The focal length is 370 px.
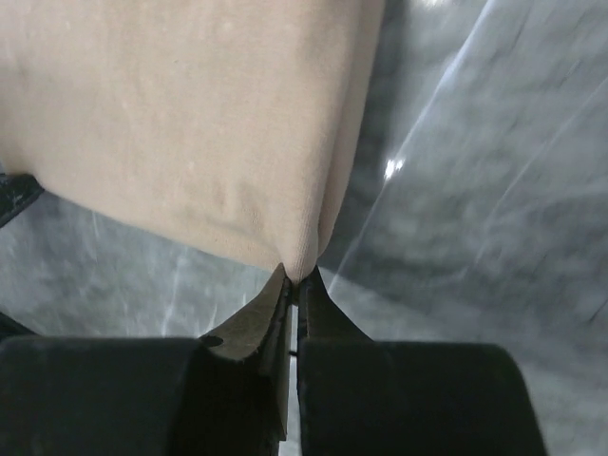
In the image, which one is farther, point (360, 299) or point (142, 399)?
point (360, 299)

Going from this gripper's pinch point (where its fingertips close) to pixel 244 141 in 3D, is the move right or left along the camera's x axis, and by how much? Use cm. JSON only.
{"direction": "left", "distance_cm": 1.9}

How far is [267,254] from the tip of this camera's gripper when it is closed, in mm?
15

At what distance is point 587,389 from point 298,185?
118mm

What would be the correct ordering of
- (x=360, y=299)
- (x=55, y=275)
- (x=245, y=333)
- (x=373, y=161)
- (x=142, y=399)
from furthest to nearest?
1. (x=55, y=275)
2. (x=360, y=299)
3. (x=373, y=161)
4. (x=245, y=333)
5. (x=142, y=399)

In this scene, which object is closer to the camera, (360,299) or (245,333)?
(245,333)

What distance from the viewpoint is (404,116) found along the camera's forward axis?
0.118 meters

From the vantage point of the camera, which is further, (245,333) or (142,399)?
(245,333)

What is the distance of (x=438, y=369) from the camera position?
0.032m

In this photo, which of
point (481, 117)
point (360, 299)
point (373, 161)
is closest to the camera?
point (481, 117)

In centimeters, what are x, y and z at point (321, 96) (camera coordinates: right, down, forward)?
(0.3, -4.0, 11.4)

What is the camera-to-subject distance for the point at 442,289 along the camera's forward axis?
0.135m

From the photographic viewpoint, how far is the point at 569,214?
0.349 ft

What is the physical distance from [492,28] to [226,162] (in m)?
0.097

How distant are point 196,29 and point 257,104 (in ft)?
0.119

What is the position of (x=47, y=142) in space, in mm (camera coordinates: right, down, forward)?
(-148, -47, 206)

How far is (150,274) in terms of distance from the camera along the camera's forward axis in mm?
226

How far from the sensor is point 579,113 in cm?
9.7

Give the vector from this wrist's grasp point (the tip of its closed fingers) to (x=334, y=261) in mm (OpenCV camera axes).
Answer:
(15, -4, 5)

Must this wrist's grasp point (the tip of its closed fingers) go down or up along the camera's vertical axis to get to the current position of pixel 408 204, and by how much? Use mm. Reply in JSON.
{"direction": "up", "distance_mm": 26}

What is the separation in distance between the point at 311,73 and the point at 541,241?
87mm

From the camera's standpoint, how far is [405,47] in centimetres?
11.1

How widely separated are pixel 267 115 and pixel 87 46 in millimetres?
99

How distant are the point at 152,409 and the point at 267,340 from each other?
0.152 ft

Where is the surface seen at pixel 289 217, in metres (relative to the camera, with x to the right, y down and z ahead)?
(-0.008, -0.003, 0.132)

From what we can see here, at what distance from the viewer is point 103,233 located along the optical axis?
0.235 meters

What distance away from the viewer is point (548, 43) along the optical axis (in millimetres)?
94
